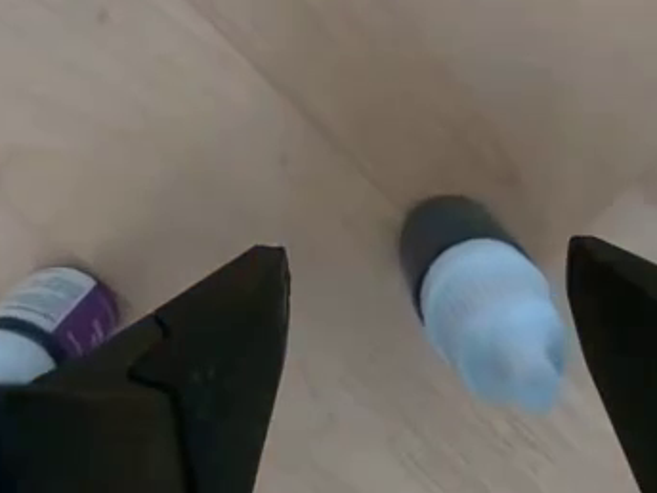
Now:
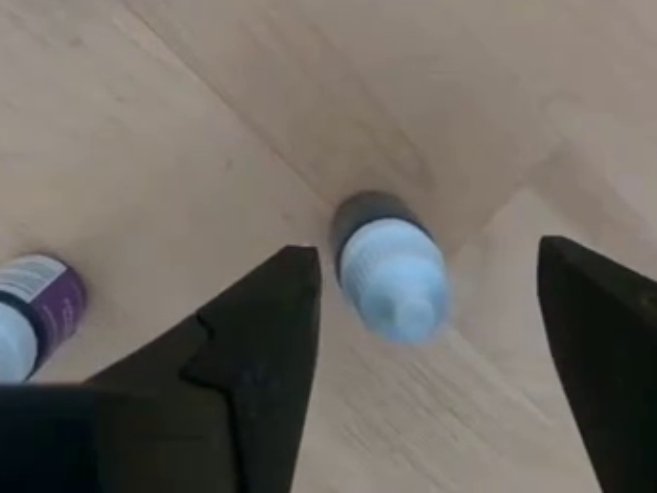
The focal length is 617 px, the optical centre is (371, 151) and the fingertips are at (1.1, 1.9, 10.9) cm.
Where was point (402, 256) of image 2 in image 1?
[506, 293]
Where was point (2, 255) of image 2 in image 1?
[26, 265]
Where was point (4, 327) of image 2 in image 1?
[22, 364]
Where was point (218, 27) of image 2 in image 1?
[268, 0]
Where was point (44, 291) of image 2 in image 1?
[69, 316]
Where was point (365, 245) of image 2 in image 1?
[455, 275]
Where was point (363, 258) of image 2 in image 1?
[457, 294]
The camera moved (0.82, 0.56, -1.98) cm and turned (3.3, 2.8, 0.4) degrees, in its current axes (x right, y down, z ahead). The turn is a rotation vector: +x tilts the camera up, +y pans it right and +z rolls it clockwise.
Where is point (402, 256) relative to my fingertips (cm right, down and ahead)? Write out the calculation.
In image 1: (506, 293)
Lens distortion: small
Corrected for the turn = (506, 293) rotated by (-3.3, -2.8, -0.4) degrees = (478, 329)
Disparity in x = 478 - 402 = 76 px
Pixels from centre = 478 - 371 = 107 px
Depth = (focal length * move right - pixels from centre * move ahead) / disparity = (617 * 0.82 - 107 * (-1.98)) / 76 = (505.94 - (-211.86)) / 76 = 717.8 / 76 = 9.4 cm
Right of the camera = (x - centre x) * depth / focal length = (402 - 371) * 9.4 / 617 = 0.5 cm
Down from the camera = (y - centre y) * depth / focal length = (256 - 151) * 9.4 / 617 = 1.6 cm
From the fingertips = (right, down, depth) - fingertips = (0.5, 1.6, 9.4) - (1.1, 1.9, 10.9) = (-0.6, -0.3, -1.5) cm
Between the fingers? yes
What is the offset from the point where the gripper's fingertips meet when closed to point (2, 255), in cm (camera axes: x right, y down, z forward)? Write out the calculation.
In image 1: (26, 265)
Lens distortion: small
Corrected for the turn = (26, 265) rotated by (-3.3, -2.8, -0.4) degrees = (-19, 309)
Disparity in y = 309 - 255 = 54 px
Pixels from centre = 309 - 151 = 158 px
Depth = (focal length * move down - pixels from centre * move ahead) / disparity = (617 * 0.56 - 158 * (-1.98)) / 54 = (345.52 - (-312.84)) / 54 = 658.36 / 54 = 12.2 cm
Right of the camera = (x - centre x) * depth / focal length = (2 - 371) * 12.2 / 617 = -7.3 cm
Down from the camera = (y - centre y) * depth / focal length = (255 - 151) * 12.2 / 617 = 2.1 cm
From the fingertips = (right, down, depth) - fingertips = (-7.3, 2.1, 12.2) - (1.1, 1.9, 10.9) = (-8.4, 0.2, 1.3) cm
Between the fingers? no
